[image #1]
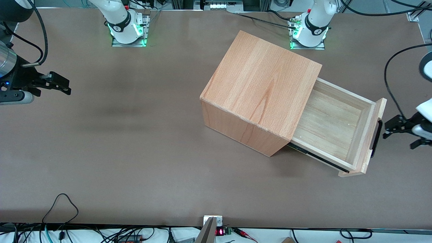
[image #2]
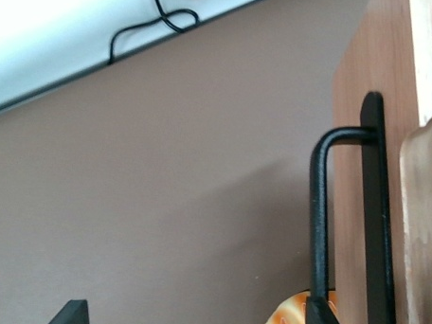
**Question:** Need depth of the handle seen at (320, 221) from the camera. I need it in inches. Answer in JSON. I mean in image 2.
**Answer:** {"value_in": 7.1}

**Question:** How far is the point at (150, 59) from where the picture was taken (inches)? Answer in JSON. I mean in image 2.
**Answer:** {"value_in": 19.7}

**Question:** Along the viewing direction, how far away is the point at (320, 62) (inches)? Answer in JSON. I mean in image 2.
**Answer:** {"value_in": 19.0}

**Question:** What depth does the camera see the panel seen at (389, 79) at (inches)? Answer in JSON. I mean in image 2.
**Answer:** {"value_in": 6.9}

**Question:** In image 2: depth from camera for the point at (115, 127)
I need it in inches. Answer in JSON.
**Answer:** {"value_in": 18.9}

